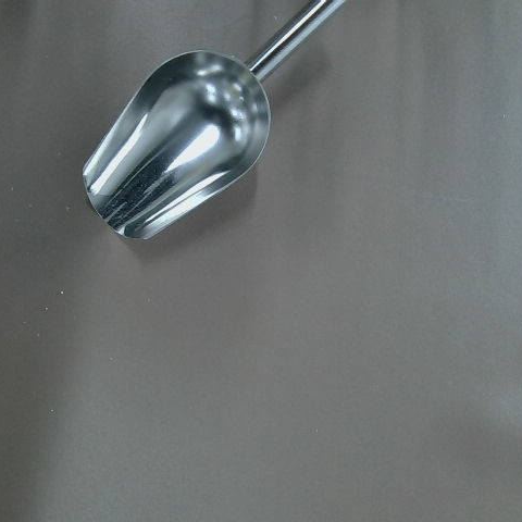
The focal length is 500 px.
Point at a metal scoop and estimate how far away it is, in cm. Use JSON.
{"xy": [190, 133], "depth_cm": 36.4}
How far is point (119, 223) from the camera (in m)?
0.369
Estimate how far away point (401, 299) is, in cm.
38.9
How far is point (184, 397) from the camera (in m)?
0.374
